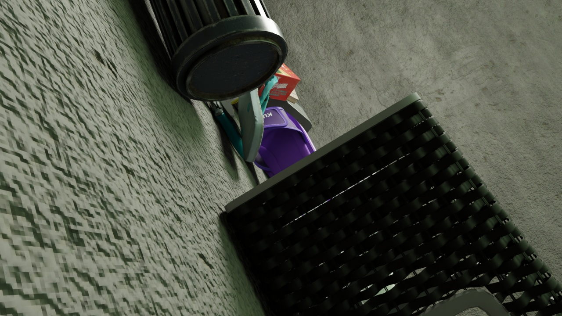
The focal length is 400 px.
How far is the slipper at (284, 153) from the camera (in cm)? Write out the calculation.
Edges: (273, 106), (232, 210)
Actual span across the view ≈ 19.1 cm
Span in the image = √((273 − 232)² + (210 − 106)²) = 112 px
Distance = focal length × actual span / span in the image = 400 × 19.1 / 112 = 68.2 cm
